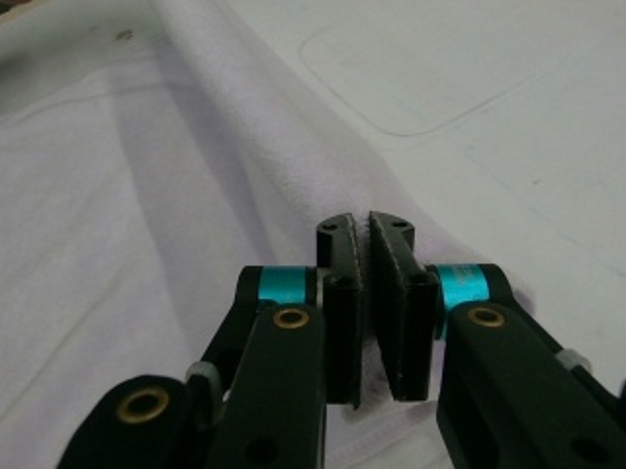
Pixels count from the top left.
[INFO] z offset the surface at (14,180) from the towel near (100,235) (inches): 2
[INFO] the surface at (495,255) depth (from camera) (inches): 7
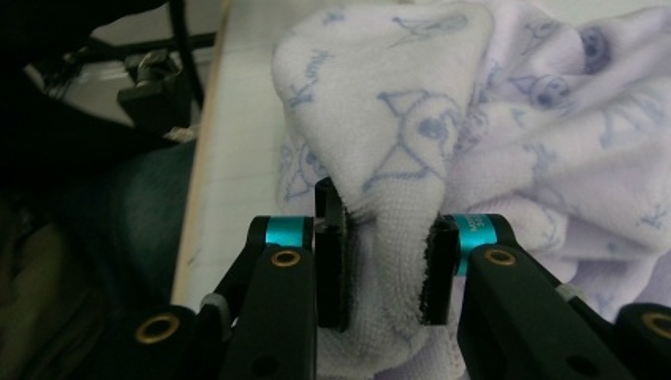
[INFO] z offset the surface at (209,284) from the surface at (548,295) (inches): 5
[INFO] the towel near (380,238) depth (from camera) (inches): 3
